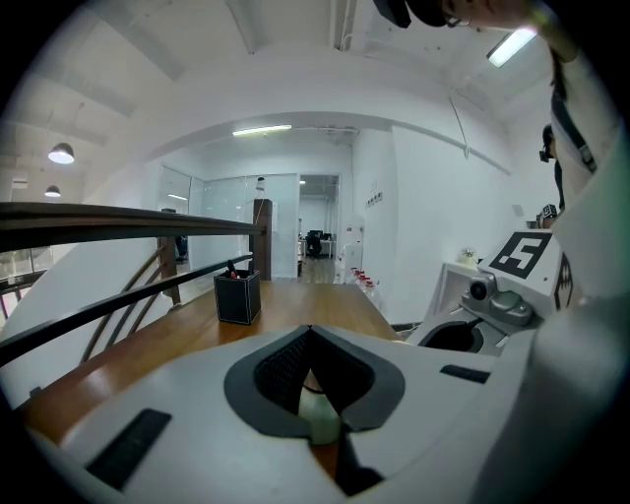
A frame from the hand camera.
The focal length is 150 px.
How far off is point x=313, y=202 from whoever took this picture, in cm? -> Approximately 510.8 centimetres.
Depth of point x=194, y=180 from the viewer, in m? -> Maybe 2.855 metres.
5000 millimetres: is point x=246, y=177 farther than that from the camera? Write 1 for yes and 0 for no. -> 0
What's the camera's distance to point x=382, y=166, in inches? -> That's 61.1 inches.
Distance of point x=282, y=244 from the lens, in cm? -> Its depth is about 342.0 centimetres.
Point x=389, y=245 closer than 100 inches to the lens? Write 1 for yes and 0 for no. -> 1
